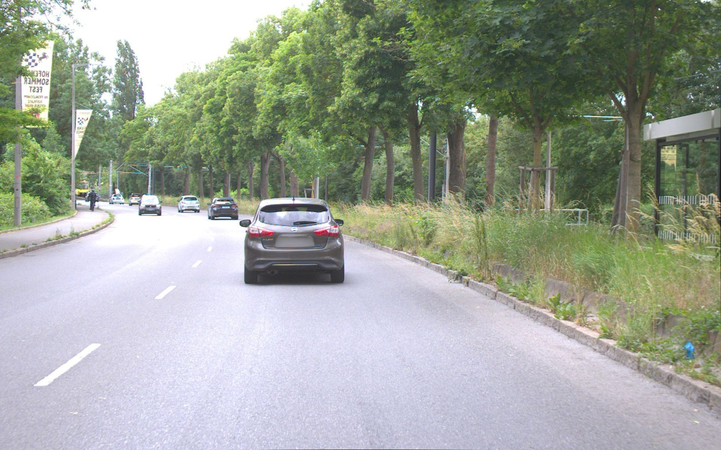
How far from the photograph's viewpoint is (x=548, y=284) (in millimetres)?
16508

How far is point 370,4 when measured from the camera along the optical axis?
38.9m

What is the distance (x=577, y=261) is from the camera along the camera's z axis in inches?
677

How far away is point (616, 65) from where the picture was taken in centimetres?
1839

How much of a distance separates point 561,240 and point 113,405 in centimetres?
1067

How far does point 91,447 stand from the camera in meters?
7.78

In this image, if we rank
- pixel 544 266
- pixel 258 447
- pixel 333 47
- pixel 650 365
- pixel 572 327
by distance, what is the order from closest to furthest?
pixel 258 447 → pixel 650 365 → pixel 572 327 → pixel 544 266 → pixel 333 47

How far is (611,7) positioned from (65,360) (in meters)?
12.2

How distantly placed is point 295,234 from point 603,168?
188ft

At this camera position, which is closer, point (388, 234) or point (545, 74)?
point (545, 74)

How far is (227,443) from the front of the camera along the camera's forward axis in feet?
26.3

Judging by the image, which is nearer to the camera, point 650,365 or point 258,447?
point 258,447

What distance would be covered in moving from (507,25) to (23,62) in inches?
894

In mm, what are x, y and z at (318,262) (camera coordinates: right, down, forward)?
(-669, 698, 21493)

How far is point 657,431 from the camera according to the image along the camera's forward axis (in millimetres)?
8547

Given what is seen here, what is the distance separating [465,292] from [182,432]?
12.4m

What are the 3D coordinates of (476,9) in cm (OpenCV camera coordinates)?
(167, -295, 1817)

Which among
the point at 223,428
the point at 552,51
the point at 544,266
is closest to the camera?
the point at 223,428

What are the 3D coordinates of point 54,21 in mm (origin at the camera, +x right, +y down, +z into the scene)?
(-9415, -6143, 39910)

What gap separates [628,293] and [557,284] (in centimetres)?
237

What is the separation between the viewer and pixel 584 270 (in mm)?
16033

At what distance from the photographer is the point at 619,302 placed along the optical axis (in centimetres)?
1388

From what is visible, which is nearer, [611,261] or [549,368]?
[549,368]
